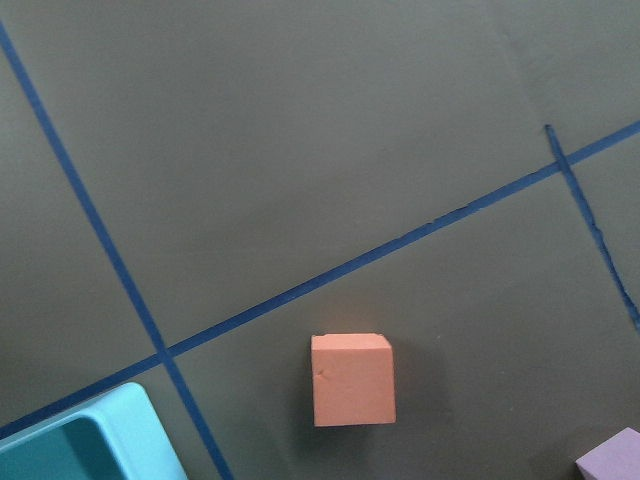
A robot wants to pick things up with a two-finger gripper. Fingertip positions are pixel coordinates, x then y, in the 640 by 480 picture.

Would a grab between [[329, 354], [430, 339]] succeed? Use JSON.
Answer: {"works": false, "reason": "finger_hits_object"}

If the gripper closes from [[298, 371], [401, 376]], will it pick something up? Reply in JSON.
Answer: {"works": true}

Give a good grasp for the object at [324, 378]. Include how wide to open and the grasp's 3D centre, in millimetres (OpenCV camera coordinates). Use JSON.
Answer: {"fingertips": [[299, 377], [398, 371]], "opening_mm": 84, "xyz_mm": [24, 110, 388]}

